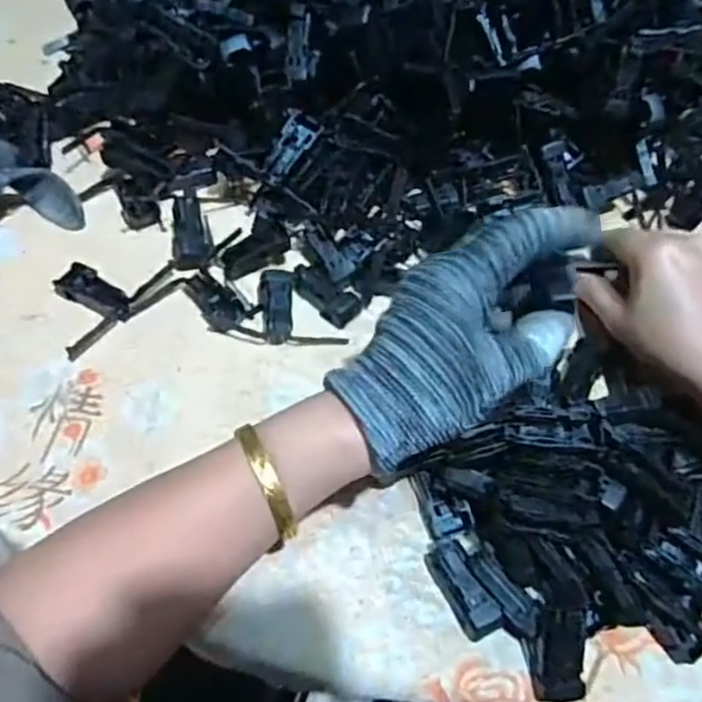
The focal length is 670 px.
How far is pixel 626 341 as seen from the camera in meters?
0.389

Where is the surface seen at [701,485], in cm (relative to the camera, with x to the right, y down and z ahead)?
(19.5, 7.4, 37.0)

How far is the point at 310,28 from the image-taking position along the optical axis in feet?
1.398

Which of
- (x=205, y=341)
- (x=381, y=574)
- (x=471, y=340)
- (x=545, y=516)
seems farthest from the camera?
(x=205, y=341)

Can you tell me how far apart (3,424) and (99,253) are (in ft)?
0.411

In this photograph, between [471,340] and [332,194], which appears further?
[332,194]

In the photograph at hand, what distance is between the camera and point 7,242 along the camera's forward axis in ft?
1.419

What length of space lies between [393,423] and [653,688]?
18.8 centimetres

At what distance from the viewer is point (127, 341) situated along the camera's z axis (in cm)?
40.4

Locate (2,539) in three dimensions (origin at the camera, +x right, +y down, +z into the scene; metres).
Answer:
(-0.174, 0.094, 0.338)

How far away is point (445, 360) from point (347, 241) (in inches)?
7.80

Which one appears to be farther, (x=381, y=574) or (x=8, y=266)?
(x=8, y=266)

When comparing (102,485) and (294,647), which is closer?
(294,647)

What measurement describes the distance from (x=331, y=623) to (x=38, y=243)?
300mm

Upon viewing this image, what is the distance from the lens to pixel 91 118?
0.491 metres

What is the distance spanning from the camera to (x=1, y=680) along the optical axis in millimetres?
247

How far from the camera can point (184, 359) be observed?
400mm

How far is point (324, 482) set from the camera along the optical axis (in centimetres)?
28.1

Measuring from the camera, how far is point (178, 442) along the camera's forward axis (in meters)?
0.369

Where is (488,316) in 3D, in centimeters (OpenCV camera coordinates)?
(5.9, -1.5, 28.5)

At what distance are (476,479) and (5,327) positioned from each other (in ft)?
0.941

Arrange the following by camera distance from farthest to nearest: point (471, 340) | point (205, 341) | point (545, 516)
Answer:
point (205, 341)
point (545, 516)
point (471, 340)

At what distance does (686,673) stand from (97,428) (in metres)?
0.327
